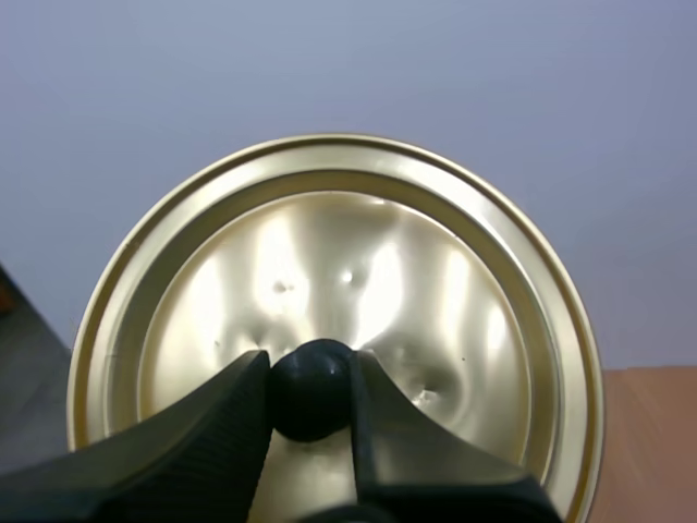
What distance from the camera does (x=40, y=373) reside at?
1.78m

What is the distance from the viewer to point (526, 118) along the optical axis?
36.9 centimetres

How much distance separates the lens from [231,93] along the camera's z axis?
356mm

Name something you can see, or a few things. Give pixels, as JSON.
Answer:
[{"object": "black knob", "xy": [310, 390]}]

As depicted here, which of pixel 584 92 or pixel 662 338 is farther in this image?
pixel 662 338

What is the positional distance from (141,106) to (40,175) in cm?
13.3

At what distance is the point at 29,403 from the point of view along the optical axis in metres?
1.64

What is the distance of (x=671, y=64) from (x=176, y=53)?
404 mm

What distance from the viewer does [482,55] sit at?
346 millimetres

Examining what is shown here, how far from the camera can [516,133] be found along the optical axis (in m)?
0.38

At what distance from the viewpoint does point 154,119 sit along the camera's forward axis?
0.37 meters

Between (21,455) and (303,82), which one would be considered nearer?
(303,82)

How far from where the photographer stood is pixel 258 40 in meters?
0.34

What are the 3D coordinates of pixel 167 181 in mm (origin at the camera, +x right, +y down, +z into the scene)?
(-179, -75, 400)

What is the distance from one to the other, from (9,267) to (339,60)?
42.6cm

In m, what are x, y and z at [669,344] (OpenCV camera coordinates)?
(0.389, 0.105, 0.521)

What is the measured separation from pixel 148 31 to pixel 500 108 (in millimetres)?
294
